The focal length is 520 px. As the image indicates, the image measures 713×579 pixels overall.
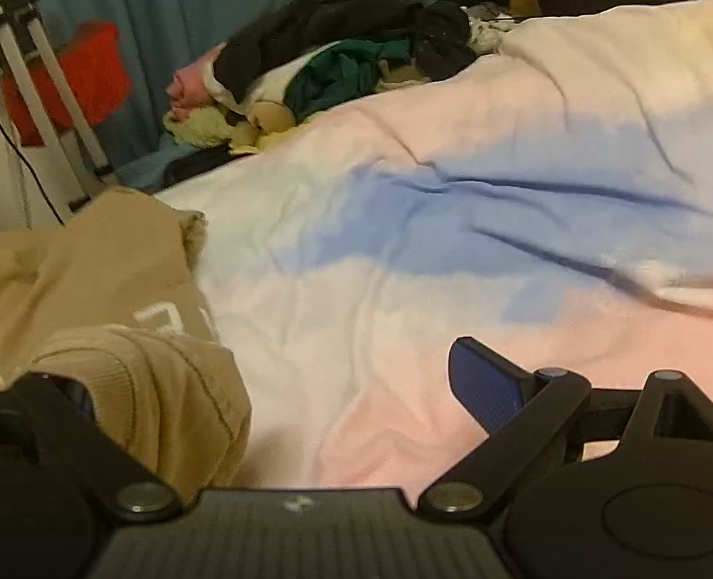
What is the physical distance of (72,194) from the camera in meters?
0.934

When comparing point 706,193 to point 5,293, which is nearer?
point 706,193

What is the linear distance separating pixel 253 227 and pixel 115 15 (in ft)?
3.790

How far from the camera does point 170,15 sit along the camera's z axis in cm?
123.3

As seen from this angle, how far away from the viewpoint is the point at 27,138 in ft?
3.078

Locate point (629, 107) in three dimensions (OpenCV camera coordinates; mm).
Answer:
(245, -150, 399)

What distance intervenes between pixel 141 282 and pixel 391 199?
19.8 centimetres

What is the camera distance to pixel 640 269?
0.856 feet

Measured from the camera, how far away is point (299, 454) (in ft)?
0.792

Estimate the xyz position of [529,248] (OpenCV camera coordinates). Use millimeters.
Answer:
(109, -23, 317)

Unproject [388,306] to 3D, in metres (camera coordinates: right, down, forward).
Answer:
(0.019, 0.010, 0.311)

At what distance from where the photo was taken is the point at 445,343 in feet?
0.904

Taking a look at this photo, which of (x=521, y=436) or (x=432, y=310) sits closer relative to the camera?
(x=521, y=436)

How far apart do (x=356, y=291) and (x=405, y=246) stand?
0.160 feet

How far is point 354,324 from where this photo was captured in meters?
0.310

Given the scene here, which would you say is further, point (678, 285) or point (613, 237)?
point (613, 237)

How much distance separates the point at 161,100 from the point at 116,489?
1.473 metres

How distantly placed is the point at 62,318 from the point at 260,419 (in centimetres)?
18.5

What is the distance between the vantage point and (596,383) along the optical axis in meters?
0.227

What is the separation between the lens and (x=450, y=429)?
9.24 inches

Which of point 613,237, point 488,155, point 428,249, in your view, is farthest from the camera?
point 488,155

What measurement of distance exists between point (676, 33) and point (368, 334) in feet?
1.634

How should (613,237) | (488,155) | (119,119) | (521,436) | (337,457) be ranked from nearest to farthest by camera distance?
(521,436) → (337,457) → (613,237) → (488,155) → (119,119)
